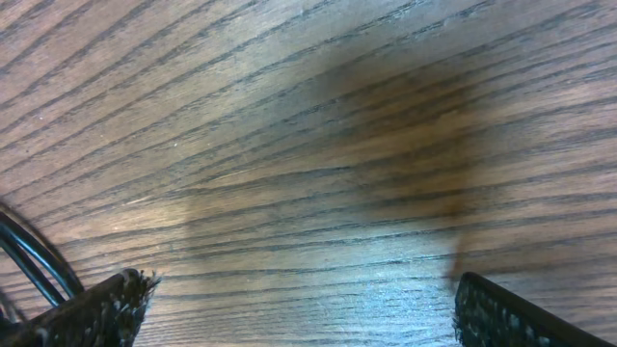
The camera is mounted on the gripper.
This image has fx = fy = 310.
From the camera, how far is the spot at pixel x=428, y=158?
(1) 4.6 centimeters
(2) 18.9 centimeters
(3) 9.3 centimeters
3

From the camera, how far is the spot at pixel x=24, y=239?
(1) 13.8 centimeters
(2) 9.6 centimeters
1

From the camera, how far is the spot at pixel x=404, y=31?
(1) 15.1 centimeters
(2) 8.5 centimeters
2

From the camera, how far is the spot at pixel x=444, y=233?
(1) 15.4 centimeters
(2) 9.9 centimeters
2

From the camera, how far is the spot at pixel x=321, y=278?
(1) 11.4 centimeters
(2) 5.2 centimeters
1

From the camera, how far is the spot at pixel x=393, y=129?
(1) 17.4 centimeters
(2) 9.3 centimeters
2

